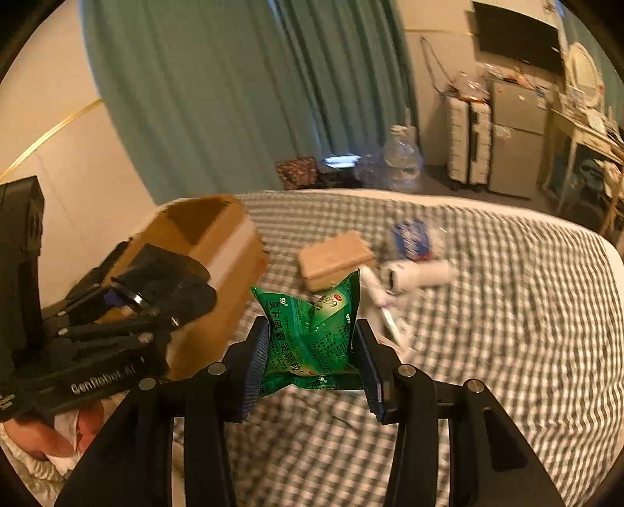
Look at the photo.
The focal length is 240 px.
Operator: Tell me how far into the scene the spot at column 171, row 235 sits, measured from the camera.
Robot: 0.448 m
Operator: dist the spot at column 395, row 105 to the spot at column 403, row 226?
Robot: 1.784 m
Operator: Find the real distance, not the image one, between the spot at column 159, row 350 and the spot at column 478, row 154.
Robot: 1.701 m
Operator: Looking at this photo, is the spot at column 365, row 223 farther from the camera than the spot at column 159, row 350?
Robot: yes
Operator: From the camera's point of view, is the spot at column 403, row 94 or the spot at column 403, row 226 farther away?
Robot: the spot at column 403, row 94
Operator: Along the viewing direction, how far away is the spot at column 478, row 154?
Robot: 1.141 m
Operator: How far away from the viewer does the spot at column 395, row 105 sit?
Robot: 1.539 m
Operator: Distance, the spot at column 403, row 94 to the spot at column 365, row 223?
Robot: 1.693 m
